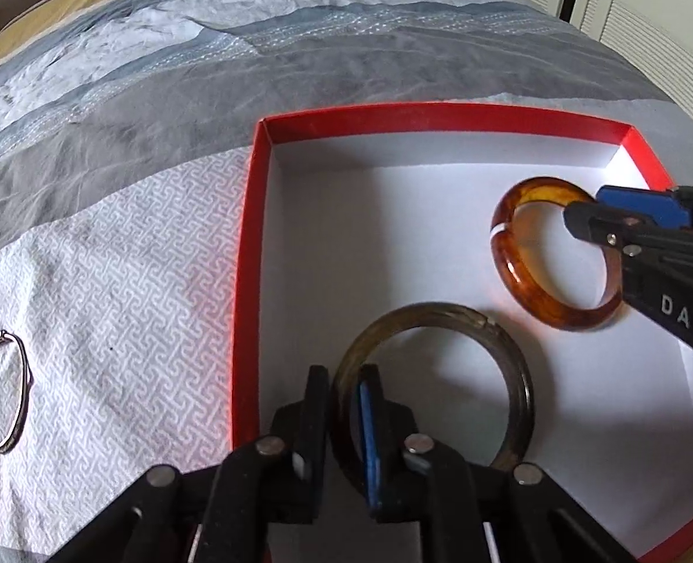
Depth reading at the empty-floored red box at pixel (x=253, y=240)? roughly 11.6 cm
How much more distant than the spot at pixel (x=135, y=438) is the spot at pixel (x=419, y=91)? roughly 9.2 cm
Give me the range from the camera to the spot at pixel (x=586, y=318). roughly 11.8 cm
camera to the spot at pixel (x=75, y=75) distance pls roughly 30.2 cm
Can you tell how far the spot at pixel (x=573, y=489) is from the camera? roughly 9.8 cm
